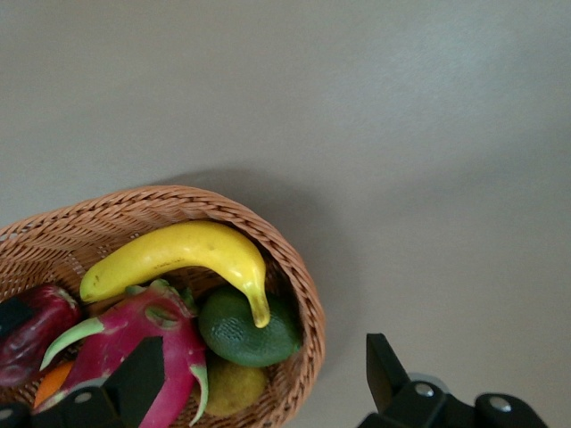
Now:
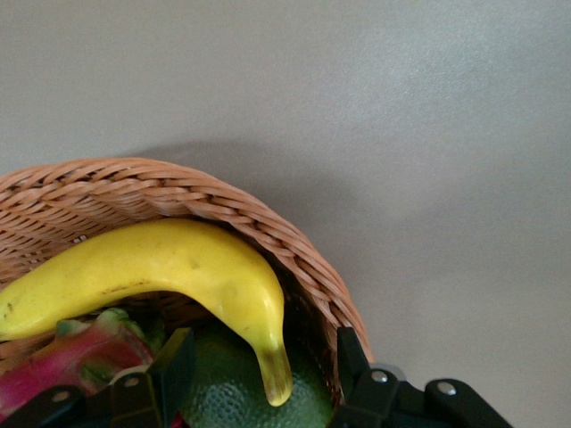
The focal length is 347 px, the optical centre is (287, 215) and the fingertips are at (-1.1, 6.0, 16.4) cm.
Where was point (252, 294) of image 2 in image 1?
[245, 264]
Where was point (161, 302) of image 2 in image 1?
[189, 277]
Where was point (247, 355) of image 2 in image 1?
[243, 301]
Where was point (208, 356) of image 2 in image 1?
[220, 303]
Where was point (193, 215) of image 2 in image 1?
[209, 218]
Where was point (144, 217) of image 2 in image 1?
[178, 220]
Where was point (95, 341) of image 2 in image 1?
[151, 297]
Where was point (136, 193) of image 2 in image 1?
[175, 206]
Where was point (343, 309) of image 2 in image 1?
[299, 272]
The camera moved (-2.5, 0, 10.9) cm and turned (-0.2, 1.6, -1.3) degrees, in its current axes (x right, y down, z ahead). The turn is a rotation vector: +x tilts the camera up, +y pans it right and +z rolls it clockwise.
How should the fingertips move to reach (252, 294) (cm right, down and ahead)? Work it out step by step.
Same point in image 1: (245, 264)
Lens distortion: small
Without the rotation = (245, 264) rotated by (0.2, -1.6, 1.3) degrees = (234, 262)
Disparity in y = 262 − 294 = -32 px
Pixels from centre = 262 − 215 = 47 px
Depth = (focal length × move down − pixels from centre × move ahead) / disparity = (347 × 0 − 47 × 10.9) / (-32) = (0 − 512.3) / (-32) = -512.3 / (-32) = 16.0 cm
Right of the camera = (x − centre x) × depth / focal length = (252 − 287) × 16.0 / 347 = -1.6 cm
Down from the camera = (y − centre y) × depth / focal length = (294 − 215) × 16.0 / 347 = 3.6 cm
Offset = (right, down, depth) − fingertips = (-1.6, 3.6, 16.0) − (-1.1, 6.0, 16.4) = (-0.5, -2.4, -0.4) cm
Between the fingers? no
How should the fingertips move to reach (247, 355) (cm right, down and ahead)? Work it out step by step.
Same point in image 1: (243, 301)
Lens distortion: small
Without the rotation = (243, 301) rotated by (0.2, -1.6, 1.3) degrees = (231, 299)
Disparity in y = 299 − 355 = -56 px
Pixels from centre = 299 − 215 = 84 px
Depth = (focal length × move down − pixels from centre × move ahead) / disparity = (347 × 0 − 84 × 10.9) / (-56) = (0 − 915.6) / (-56) = -915.6 / (-56) = 16.4 cm
Right of the camera = (x − centre x) × depth / focal length = (247 − 287) × 16.4 / 347 = -1.9 cm
Down from the camera = (y − centre y) × depth / focal length = (355 − 215) × 16.4 / 347 = 6.6 cm
Offset = (right, down, depth) − fingertips = (-1.9, 6.6, 16.4) − (-1.1, 6.0, 16.4) = (-0.8, 0.6, 0.0) cm
Between the fingers? yes
